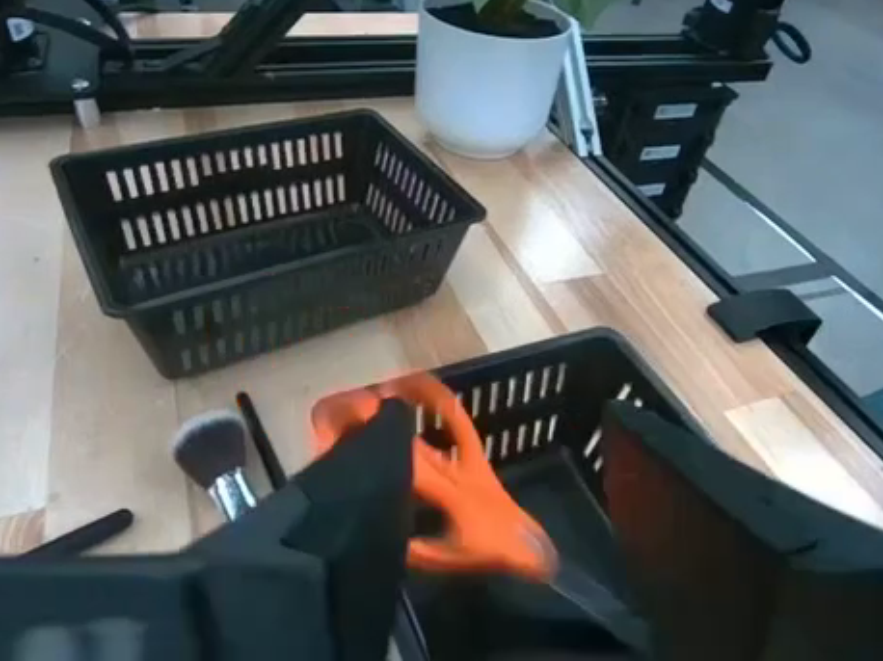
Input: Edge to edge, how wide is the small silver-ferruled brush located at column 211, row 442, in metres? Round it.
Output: Looks like 0.02m.
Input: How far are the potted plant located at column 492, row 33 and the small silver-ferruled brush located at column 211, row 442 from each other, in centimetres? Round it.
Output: Around 29cm.
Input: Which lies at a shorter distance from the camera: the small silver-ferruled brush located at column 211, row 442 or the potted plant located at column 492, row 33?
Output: Should be the small silver-ferruled brush.
